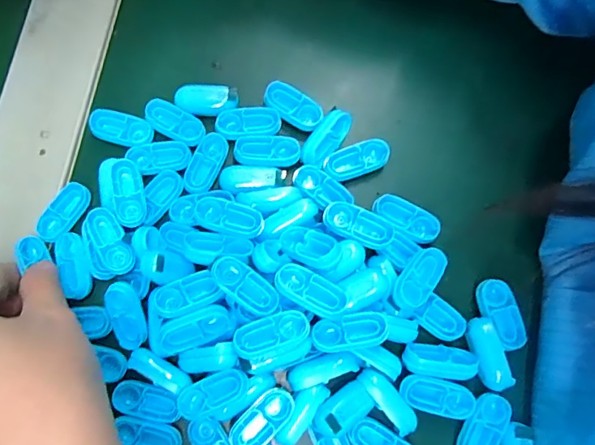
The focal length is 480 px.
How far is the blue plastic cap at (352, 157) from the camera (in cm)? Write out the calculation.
Edge pixels: (324, 170), (390, 148)
Actual size ≈ 3.6 cm
Size in the image = √((390 − 324)² + (170 − 148)²) = 70 px
Depth = focal length × actual size ÷ size in the image = 480 × 3.6 ÷ 70 = 24.7 cm
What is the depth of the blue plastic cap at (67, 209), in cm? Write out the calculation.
Edge pixels: (85, 186), (42, 239)
Actual size ≈ 3.5 cm
Size in the image = √((85 − 42)² + (239 − 186)²) = 68 px
Depth = focal length × actual size ÷ size in the image = 480 × 3.5 ÷ 68 = 24.7 cm
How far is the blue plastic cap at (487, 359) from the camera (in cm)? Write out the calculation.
Edge pixels: (476, 317), (501, 392)
Actual size ≈ 3.7 cm
Size in the image = √((501 − 476)² + (392 − 317)²) = 79 px
Depth = focal length × actual size ÷ size in the image = 480 × 3.7 ÷ 79 = 22.5 cm
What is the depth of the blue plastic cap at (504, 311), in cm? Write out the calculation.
Edge pixels: (486, 279), (515, 350)
Actual size ≈ 3.7 cm
Size in the image = √((515 − 486)² + (350 − 279)²) = 77 px
Depth = focal length × actual size ÷ size in the image = 480 × 3.7 ÷ 77 = 23.1 cm
